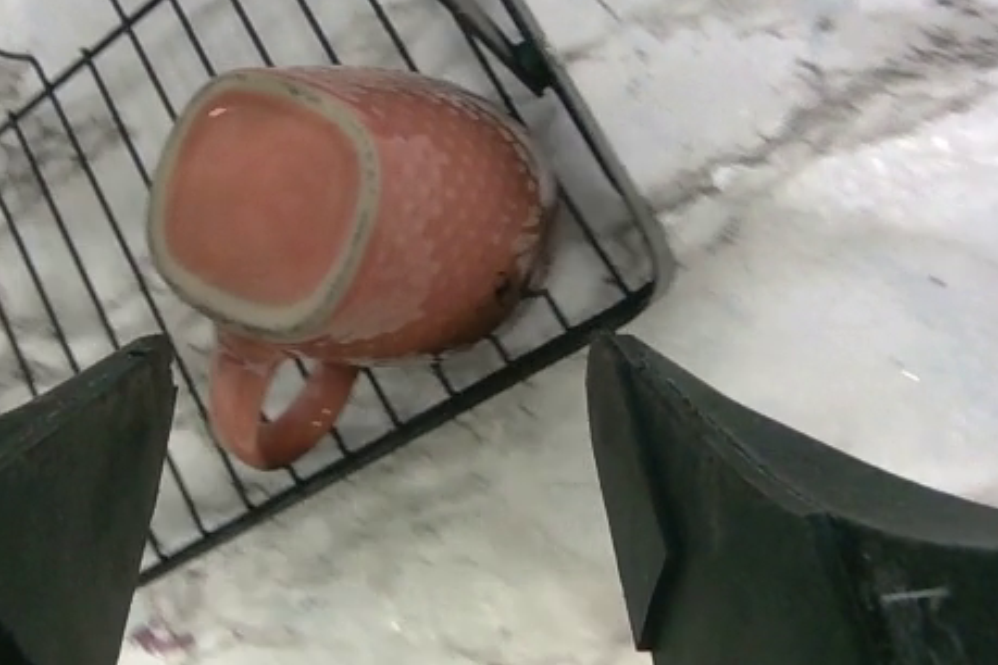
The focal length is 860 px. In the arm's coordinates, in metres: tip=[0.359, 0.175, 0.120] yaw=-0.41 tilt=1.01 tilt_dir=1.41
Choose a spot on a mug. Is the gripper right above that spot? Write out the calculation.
Mug: pixel (348, 216)
Where the gripper would land: (529, 343)
Offset right in the picture ≈ -0.007 m
Offset up in the picture ≈ 0.025 m
Picture right, in the arm's axes = (cos(yaw), sin(yaw)) = (cos(-0.41), sin(-0.41)) = (0.917, -0.399)
Picture up, in the arm's axes = (-sin(yaw), cos(yaw)) = (0.399, 0.917)
Move = offset right × picture right + offset up × picture up = -0.007 × (0.917, -0.399) + 0.025 × (0.399, 0.917) = (0.004, 0.026) m
Goal = tip + move = (0.359, 0.175) + (0.004, 0.026) = (0.363, 0.201) m
Length of the move = √(0.004² + 0.026²) = 0.026 m
Lined up (within 0.02 m)? 0.026 ≥ 0.02, so no
